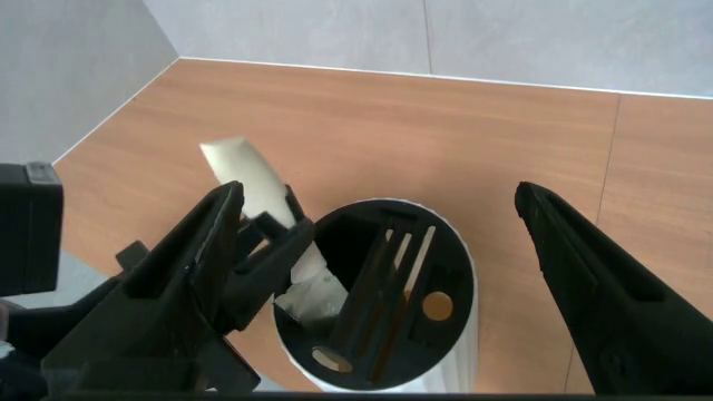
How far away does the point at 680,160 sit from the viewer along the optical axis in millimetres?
484

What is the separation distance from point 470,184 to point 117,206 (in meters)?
0.707

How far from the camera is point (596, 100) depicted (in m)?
0.556

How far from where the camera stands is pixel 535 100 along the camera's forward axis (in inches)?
23.22

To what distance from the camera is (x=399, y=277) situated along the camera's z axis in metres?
0.265

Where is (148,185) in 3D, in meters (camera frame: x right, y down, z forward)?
(-0.444, -0.037, 0.780)

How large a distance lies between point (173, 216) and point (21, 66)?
1.629 ft

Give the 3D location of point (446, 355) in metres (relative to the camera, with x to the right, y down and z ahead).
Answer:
(0.058, 0.098, 0.233)

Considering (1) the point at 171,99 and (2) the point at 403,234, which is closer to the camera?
(2) the point at 403,234

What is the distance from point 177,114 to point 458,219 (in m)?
0.780

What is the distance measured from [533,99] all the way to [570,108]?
58 mm

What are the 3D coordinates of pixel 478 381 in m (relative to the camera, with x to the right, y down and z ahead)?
(0.132, 0.192, 0.387)

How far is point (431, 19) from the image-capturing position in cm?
59.5

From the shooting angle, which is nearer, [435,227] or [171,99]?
[435,227]

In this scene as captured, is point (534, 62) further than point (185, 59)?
No

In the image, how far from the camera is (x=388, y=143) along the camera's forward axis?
0.665 m

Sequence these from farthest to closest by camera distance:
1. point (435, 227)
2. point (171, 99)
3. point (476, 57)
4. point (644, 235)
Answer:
point (171, 99) → point (476, 57) → point (644, 235) → point (435, 227)

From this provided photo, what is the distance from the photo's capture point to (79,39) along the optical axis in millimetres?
841

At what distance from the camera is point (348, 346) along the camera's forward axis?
0.796 ft

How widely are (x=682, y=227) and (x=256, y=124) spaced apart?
752mm

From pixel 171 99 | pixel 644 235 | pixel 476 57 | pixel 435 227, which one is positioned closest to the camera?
pixel 435 227

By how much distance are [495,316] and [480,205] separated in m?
0.167

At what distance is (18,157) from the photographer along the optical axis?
77.8 cm
